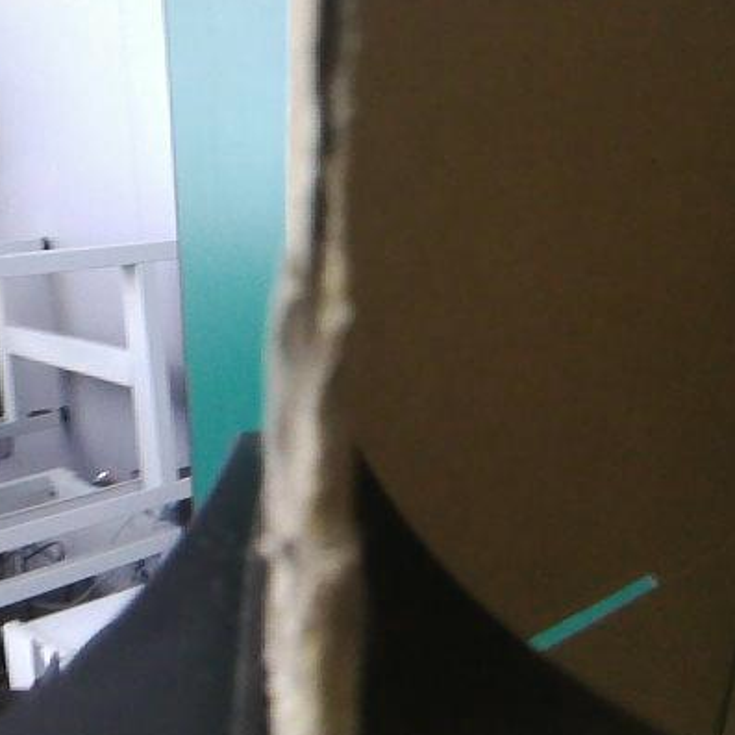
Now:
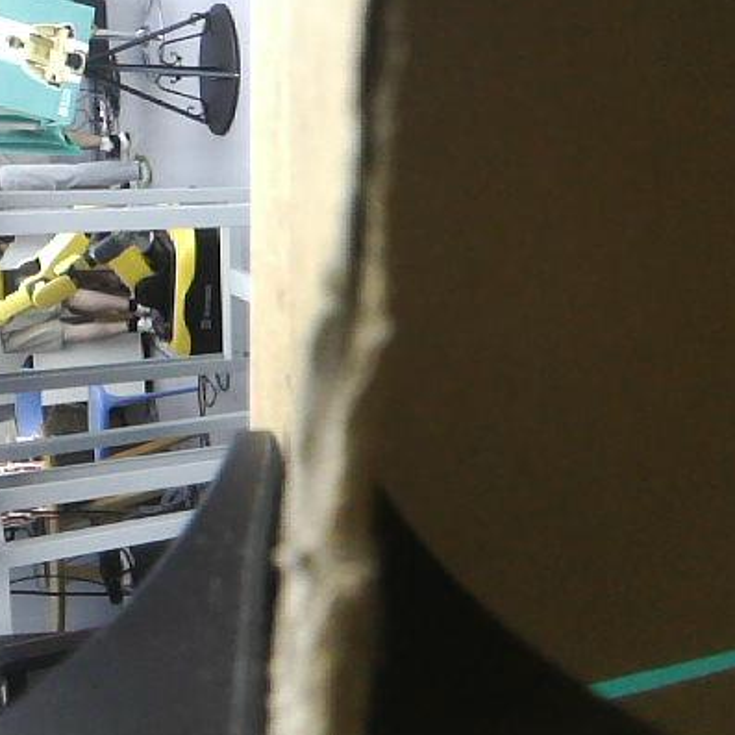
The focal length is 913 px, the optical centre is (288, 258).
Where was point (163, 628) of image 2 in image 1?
on the gripper
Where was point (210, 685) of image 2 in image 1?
on the gripper
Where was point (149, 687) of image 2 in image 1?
on the gripper
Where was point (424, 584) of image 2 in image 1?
on the gripper
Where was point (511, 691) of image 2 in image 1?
on the gripper
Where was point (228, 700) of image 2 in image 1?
on the gripper
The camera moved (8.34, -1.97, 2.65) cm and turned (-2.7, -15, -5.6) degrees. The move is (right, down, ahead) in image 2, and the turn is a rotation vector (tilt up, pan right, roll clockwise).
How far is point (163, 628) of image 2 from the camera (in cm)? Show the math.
In image 1: it moves with the camera, so can't triangulate
Estimated depth ≈ 7.4 cm
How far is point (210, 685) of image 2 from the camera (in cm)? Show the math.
In image 1: it moves with the camera, so can't triangulate
Estimated depth ≈ 6.5 cm
